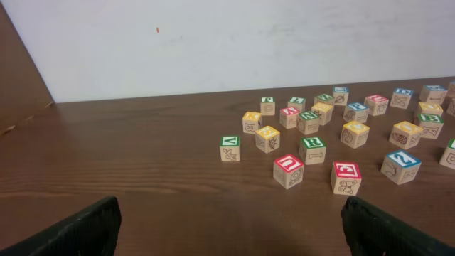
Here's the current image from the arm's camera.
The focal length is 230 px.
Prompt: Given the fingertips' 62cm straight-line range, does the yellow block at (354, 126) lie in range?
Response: Yes

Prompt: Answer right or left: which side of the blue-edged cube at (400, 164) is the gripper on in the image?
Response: Left

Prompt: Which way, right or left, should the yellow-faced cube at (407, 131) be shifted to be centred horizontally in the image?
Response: Left

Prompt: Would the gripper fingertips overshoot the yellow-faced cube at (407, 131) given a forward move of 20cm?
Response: No

